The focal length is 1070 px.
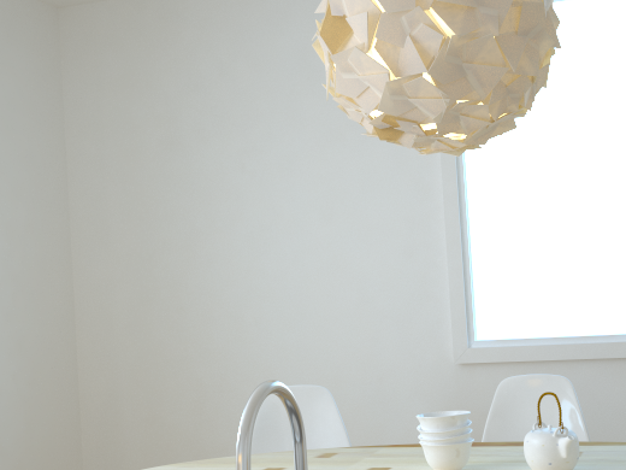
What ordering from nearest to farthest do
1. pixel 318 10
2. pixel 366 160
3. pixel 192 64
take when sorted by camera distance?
1. pixel 318 10
2. pixel 366 160
3. pixel 192 64

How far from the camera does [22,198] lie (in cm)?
489

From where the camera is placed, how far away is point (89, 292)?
5.18 m

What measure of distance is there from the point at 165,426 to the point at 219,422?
0.28 metres

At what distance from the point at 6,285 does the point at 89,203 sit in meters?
0.65

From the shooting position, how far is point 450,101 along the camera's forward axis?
259cm

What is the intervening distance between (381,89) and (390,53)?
93mm

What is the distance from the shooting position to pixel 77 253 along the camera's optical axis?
5215 mm

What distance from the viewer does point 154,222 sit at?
5.07 m

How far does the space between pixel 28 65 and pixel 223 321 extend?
1.50 meters

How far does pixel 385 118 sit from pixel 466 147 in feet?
0.88

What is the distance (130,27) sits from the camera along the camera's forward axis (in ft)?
16.9

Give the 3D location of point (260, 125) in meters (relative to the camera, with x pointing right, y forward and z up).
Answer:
(-0.24, 4.88, 0.50)

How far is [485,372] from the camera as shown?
4.49m

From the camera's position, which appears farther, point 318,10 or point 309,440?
point 309,440

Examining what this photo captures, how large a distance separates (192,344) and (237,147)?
94cm

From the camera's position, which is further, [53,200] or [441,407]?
[53,200]

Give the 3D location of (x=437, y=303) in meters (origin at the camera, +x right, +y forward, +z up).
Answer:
(0.54, 4.57, -0.29)

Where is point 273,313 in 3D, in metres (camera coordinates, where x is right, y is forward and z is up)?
(-0.18, 4.84, -0.36)

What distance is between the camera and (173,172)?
5.04m

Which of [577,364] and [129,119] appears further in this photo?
[129,119]

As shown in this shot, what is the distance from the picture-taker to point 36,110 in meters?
5.05

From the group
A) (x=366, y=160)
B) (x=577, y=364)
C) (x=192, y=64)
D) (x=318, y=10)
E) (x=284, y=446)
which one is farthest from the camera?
(x=192, y=64)
